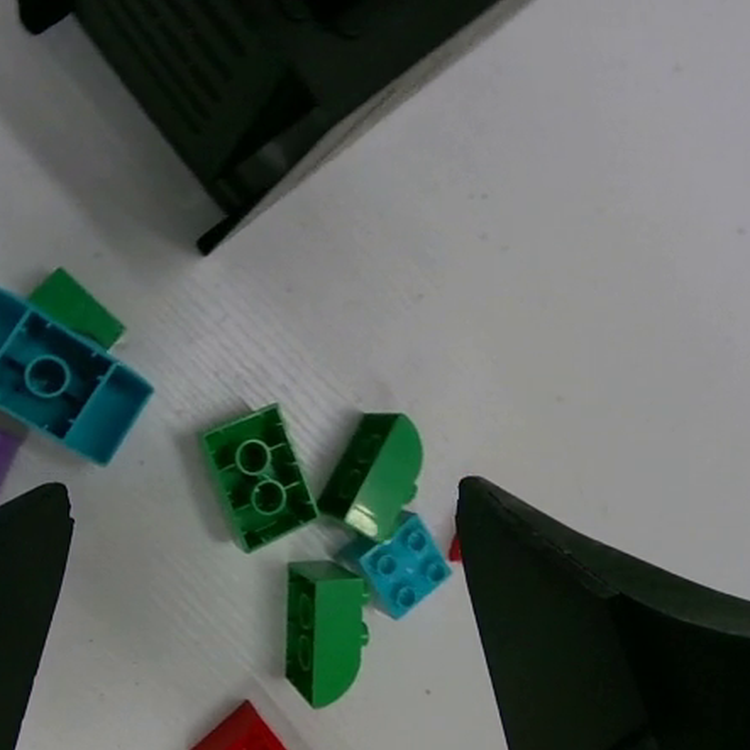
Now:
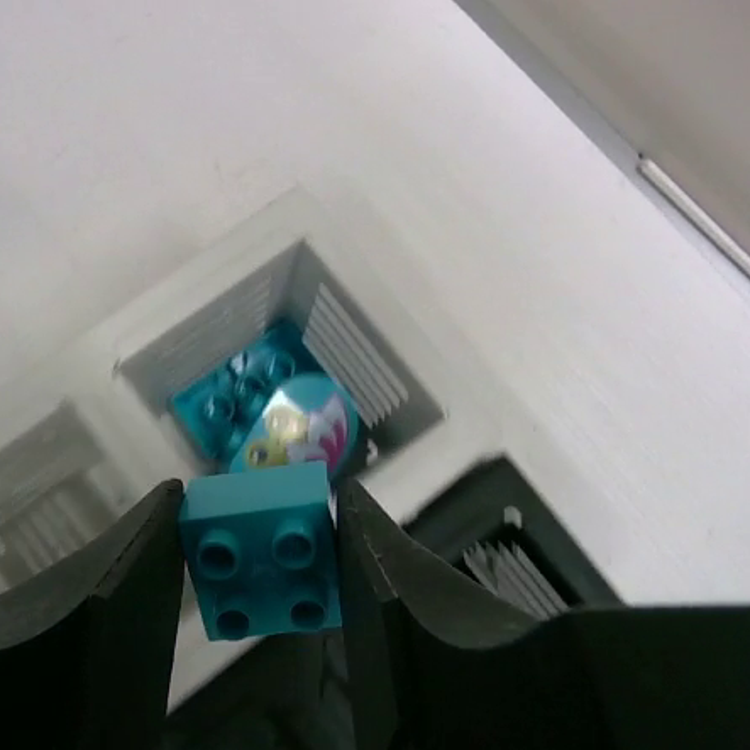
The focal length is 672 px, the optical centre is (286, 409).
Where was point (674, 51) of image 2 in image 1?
out of view
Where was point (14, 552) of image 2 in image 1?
out of view
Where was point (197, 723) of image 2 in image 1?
out of view
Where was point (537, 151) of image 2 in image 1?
out of view
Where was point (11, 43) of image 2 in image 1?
out of view
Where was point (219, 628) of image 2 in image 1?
moved
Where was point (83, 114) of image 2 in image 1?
out of view
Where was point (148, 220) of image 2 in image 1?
out of view
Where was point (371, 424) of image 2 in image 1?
out of view
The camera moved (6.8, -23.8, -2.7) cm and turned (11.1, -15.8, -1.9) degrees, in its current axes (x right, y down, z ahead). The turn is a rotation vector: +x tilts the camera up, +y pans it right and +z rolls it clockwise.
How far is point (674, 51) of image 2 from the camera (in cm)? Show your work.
Match in image 1: out of view, so can't triangulate
Depth ≈ 34.6 cm
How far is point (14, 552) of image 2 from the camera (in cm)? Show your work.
Match in image 1: out of view, so can't triangulate
Depth ≈ 29.9 cm
